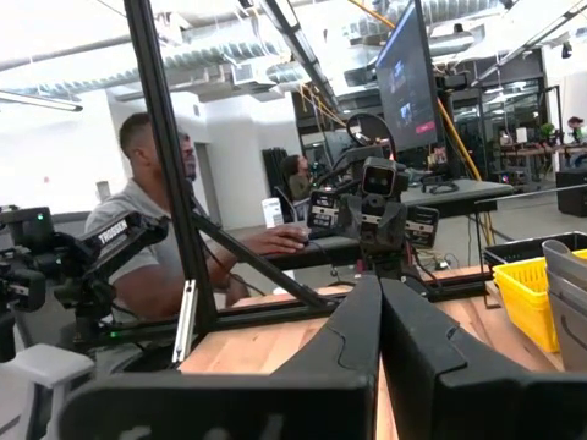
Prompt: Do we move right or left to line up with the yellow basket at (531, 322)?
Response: right

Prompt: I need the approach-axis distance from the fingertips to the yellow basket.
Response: 26.3 cm

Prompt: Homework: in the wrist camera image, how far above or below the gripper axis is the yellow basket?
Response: down 19.4 cm

